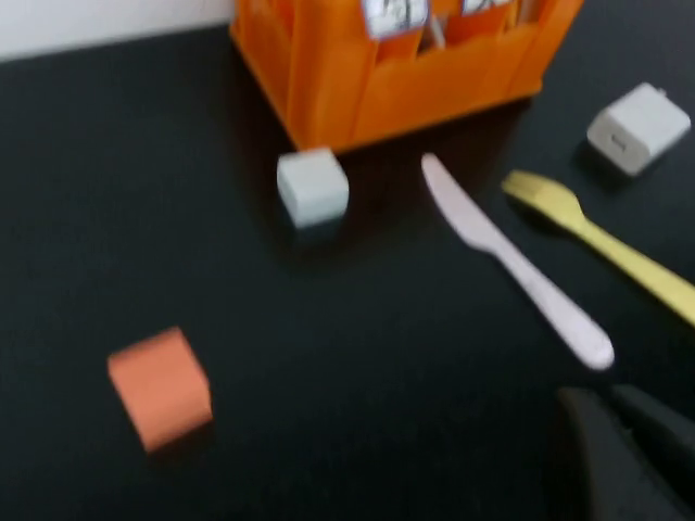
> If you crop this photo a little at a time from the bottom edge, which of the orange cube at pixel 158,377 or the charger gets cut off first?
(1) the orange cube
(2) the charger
1
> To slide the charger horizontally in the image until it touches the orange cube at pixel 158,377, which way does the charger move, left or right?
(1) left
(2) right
1
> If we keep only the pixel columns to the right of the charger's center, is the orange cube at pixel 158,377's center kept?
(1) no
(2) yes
1
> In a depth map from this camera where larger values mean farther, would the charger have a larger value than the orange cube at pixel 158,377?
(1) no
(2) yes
2
